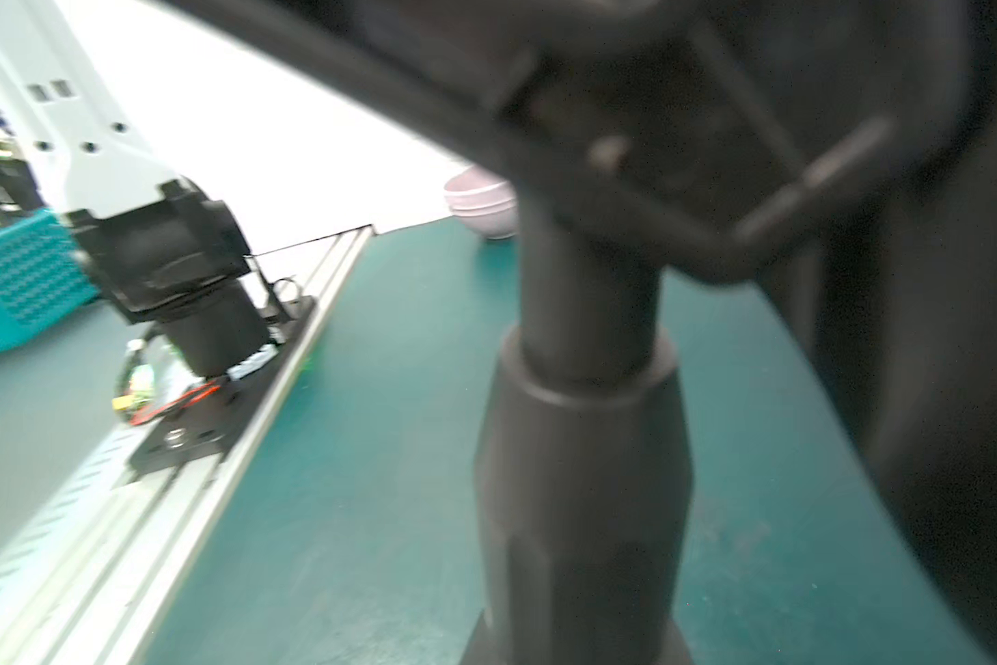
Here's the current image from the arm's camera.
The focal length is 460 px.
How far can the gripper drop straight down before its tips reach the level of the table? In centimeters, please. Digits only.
10.0
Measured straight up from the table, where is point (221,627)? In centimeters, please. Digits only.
0.0
